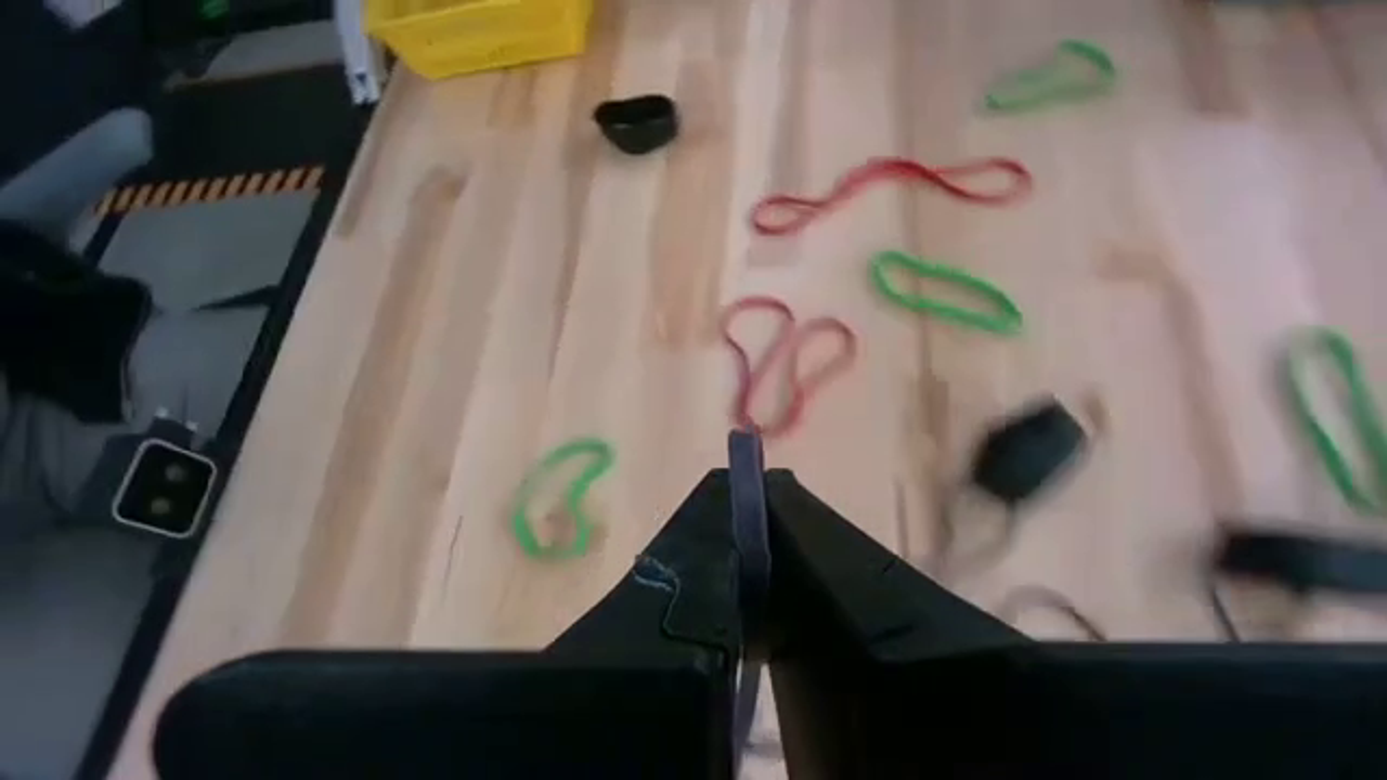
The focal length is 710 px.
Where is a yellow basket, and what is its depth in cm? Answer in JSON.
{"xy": [456, 35], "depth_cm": 47.0}
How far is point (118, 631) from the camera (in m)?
0.364
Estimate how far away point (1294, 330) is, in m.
0.294
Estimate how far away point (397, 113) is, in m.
0.507
